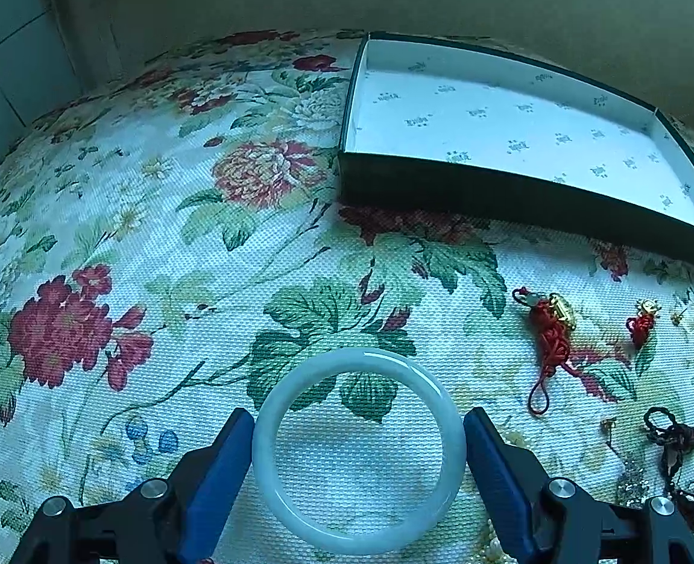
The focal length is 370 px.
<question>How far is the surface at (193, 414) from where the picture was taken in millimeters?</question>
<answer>About 137 mm</answer>
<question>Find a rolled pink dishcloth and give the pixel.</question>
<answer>Not in this picture</answer>
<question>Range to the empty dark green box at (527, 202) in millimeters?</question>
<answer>About 182 mm</answer>
